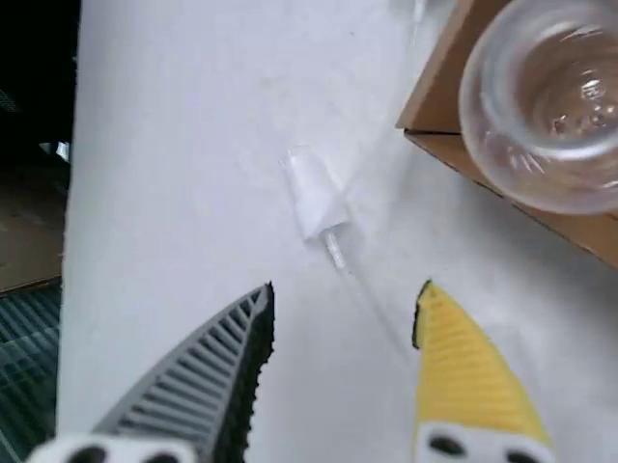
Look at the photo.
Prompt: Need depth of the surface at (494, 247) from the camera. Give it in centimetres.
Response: 16.8cm

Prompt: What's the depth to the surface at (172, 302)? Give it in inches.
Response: 11.2in

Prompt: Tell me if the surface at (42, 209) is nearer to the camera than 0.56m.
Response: No

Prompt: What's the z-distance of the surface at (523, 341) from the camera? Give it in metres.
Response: 0.166m

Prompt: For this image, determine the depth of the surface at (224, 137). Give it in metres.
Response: 0.240m

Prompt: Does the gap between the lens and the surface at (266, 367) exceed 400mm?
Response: No

